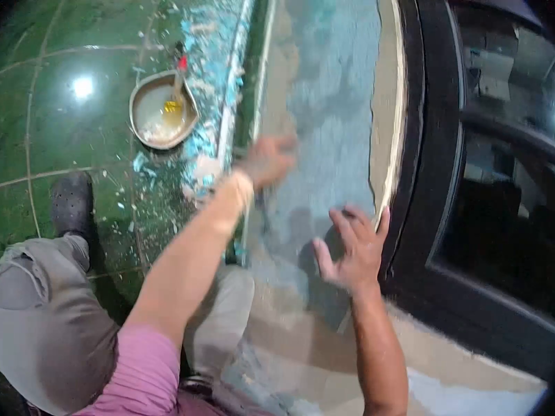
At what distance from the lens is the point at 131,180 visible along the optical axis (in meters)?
0.449

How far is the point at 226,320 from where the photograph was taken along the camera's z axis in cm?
47.8

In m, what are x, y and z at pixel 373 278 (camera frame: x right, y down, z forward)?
(0.156, 0.114, 0.309)

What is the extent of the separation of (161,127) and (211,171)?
0.200 metres

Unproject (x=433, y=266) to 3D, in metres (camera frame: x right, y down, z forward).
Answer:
(0.256, 0.094, 0.274)

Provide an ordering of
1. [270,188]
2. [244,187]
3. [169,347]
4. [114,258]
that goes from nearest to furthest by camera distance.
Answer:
[169,347] → [244,187] → [270,188] → [114,258]

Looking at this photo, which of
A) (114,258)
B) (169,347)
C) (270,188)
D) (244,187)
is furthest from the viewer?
(114,258)

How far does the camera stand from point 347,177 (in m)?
0.360

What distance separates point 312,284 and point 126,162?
0.534 meters

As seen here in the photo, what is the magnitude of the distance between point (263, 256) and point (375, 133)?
420mm

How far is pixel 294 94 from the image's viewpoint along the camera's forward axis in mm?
416

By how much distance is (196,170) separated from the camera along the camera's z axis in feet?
1.864

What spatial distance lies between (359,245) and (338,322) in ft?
0.732

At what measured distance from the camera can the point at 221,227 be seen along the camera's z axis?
295 mm

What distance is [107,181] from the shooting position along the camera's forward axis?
15.70 inches

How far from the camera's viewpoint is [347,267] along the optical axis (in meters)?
0.297

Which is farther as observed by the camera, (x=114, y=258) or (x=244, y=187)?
(x=114, y=258)

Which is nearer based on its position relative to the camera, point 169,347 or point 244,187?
point 169,347

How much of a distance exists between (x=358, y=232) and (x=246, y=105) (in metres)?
0.448

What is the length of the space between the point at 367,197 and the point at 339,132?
0.127 meters

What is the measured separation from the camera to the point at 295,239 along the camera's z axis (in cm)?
47.3

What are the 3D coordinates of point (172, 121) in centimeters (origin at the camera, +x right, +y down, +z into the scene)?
(-25.7, -21.5, 45.2)
